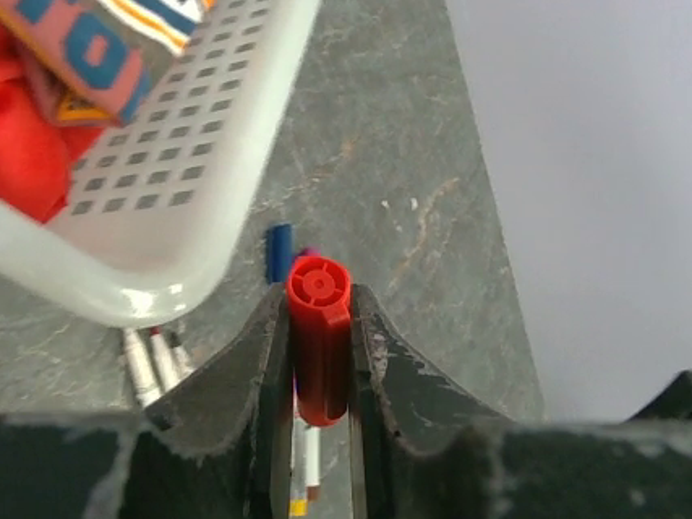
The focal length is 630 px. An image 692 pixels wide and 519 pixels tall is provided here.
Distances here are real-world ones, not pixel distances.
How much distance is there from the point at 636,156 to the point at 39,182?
583mm

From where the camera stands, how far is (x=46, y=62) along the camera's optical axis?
17.9cm

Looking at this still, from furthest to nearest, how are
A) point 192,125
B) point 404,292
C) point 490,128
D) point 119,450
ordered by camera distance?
1. point 490,128
2. point 404,292
3. point 192,125
4. point 119,450

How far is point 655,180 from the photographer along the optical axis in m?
0.623

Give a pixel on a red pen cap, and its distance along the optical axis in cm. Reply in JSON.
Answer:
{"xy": [321, 336], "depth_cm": 11.6}

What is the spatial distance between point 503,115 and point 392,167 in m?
0.243

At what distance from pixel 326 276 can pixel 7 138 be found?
0.425 feet

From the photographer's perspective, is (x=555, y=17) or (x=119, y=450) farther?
(x=555, y=17)

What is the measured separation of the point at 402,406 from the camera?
81mm

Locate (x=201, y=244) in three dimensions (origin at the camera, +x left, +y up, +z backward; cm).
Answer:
(4.2, 0.5, -18.2)

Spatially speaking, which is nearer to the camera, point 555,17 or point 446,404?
point 446,404

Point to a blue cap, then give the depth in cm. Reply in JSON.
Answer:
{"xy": [276, 253], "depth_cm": 36.0}

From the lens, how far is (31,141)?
7.77 inches

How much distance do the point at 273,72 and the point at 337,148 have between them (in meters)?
0.220

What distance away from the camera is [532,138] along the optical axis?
0.678 meters

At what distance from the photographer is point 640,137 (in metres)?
0.622

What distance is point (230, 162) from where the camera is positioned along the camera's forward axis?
200 millimetres

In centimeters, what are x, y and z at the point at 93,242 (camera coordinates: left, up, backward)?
(7.9, 0.5, -19.6)

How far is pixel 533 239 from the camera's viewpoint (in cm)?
69.9
